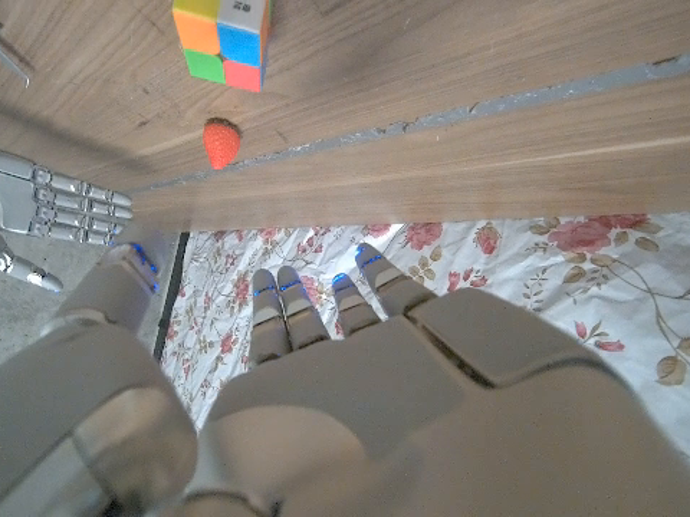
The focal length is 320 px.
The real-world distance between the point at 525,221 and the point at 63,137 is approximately 68.5 cm.
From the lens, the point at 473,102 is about 28.7 cm away.
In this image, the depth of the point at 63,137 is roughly 42.8 cm.
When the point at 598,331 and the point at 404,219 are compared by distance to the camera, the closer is the point at 598,331.
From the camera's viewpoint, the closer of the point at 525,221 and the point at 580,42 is the point at 580,42.
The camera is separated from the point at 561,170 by 37.1 cm.
